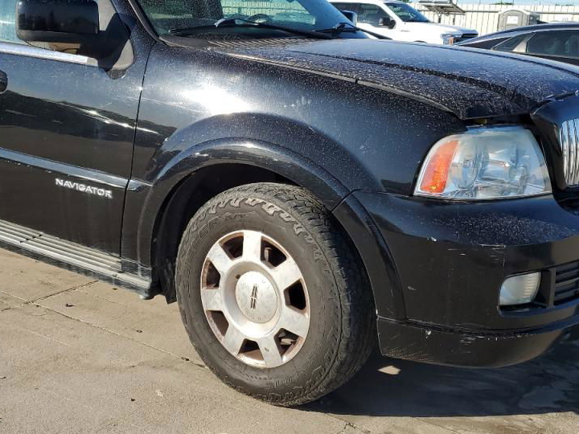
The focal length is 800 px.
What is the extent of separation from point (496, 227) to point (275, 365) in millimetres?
975

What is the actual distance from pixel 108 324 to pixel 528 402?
190 cm

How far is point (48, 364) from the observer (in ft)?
11.0

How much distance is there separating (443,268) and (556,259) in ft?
1.29

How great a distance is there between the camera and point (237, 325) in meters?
3.15

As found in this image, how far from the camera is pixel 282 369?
3048mm

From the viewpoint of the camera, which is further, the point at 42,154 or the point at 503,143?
the point at 42,154

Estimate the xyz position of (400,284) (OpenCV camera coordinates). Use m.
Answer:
(0.37, 0.23, 2.79)

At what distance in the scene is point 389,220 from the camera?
2.75 m

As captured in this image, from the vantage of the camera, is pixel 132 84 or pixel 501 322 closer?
pixel 501 322

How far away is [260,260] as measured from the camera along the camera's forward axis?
300cm

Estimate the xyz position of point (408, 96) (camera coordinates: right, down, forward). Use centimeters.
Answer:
(41, -42, 280)

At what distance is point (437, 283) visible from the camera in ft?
9.00

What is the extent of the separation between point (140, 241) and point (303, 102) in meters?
0.96

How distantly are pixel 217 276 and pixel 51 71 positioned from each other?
4.00ft

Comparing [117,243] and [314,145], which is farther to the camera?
[117,243]

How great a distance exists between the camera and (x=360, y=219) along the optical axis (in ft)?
9.16

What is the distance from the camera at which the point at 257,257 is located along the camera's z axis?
3.01 meters

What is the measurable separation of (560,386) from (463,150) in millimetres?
1376

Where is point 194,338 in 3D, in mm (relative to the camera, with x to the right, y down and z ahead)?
(-389, 494, 3263)

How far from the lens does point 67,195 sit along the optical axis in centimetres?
352
